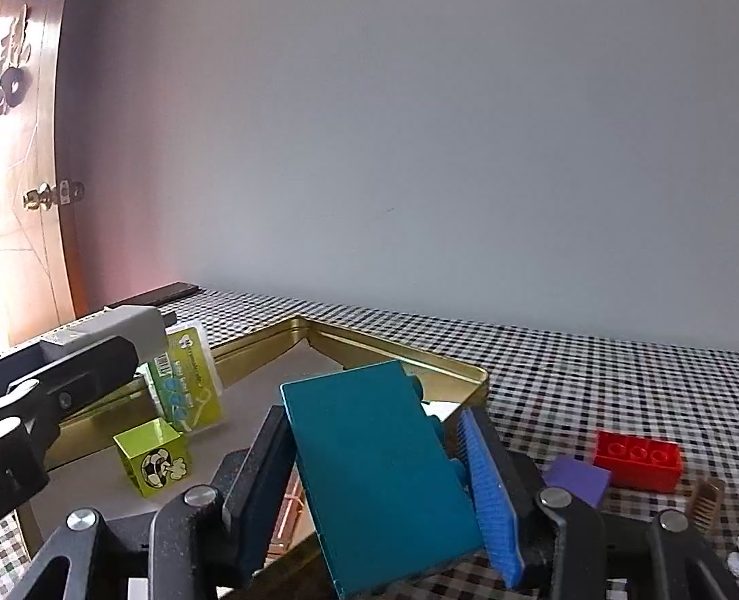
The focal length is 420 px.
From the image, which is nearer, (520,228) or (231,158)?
(520,228)

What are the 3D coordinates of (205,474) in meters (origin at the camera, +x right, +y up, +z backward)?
(-0.105, -0.111, -0.235)

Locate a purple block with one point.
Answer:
(577, 483)

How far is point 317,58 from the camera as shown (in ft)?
1.696

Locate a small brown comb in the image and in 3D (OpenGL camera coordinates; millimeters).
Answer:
[706,503], at (202, -121, -165)

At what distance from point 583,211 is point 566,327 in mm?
144

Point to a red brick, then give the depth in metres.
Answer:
(638, 459), 0.209 metres

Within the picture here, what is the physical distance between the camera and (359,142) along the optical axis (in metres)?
0.528

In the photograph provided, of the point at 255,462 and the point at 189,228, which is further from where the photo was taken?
the point at 189,228

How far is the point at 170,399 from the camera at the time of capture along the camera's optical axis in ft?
0.836

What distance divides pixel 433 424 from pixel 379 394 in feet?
0.059

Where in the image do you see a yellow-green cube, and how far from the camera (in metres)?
(153, 459), 0.212 metres

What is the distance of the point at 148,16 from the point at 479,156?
0.756 m

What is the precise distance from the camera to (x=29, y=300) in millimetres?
923

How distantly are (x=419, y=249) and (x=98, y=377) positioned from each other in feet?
1.478

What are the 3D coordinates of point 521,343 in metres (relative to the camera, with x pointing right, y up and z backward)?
(0.170, -0.048, -0.444)

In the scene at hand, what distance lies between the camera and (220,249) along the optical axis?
685 mm

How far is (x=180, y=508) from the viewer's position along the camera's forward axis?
6.9 centimetres

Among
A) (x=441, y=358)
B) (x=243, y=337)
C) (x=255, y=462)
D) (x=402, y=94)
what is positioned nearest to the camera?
(x=255, y=462)

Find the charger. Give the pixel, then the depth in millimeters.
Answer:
(119, 327), 141 millimeters

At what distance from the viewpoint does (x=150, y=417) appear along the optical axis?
27.3cm

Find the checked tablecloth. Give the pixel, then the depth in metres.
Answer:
(710, 384), 0.314 metres

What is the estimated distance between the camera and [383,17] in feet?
1.509
